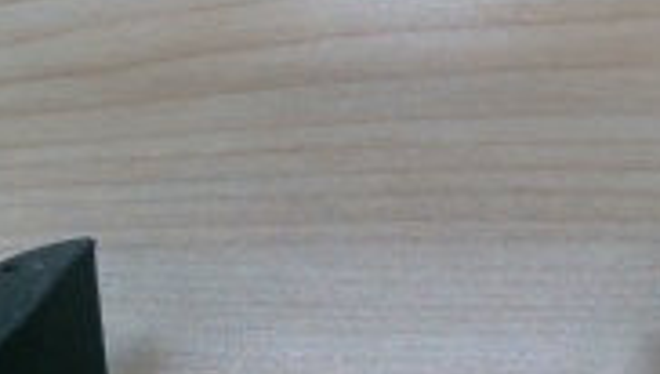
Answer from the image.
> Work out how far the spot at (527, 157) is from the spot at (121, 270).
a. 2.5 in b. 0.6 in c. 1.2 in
a
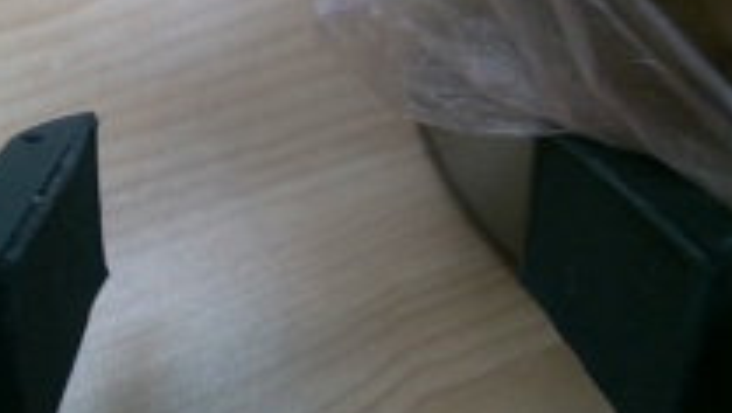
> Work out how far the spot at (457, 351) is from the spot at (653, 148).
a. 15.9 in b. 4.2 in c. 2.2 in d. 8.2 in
c
